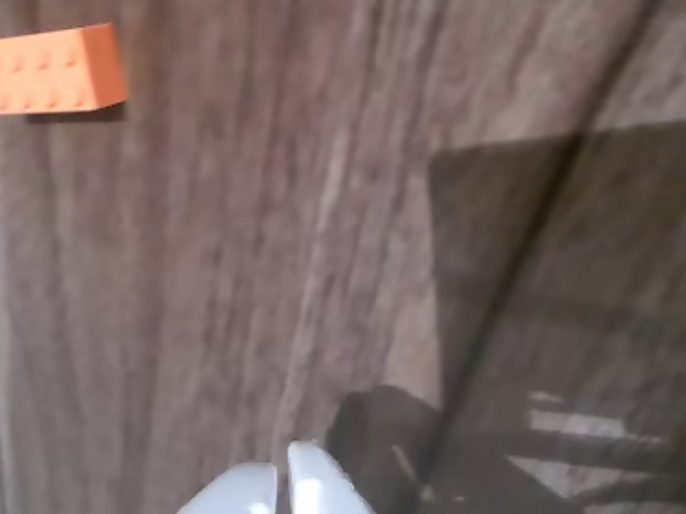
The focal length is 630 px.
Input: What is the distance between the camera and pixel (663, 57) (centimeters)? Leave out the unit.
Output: 9.6
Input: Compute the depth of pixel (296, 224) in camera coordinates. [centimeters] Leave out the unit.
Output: 13.0
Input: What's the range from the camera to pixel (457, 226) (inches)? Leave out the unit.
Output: 4.6
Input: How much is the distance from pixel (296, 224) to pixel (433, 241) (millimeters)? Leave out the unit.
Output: 28
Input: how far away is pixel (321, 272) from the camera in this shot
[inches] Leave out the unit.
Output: 5.2
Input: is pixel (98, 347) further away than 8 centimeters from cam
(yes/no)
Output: yes
